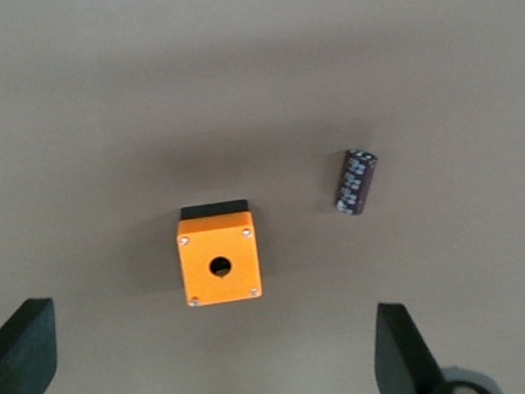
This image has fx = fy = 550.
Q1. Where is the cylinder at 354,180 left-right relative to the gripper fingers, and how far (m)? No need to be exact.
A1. 0.11 to the right

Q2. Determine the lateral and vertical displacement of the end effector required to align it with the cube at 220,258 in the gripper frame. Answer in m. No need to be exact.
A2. 0.02 to the left; 0.12 down

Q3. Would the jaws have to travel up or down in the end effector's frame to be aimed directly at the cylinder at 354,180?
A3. down

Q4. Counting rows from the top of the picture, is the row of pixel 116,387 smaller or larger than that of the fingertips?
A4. larger

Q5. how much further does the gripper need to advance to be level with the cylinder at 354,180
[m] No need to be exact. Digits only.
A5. 0.39

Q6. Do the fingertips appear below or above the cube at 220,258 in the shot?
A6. below

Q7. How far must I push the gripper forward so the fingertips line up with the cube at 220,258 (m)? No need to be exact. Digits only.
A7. 0.36

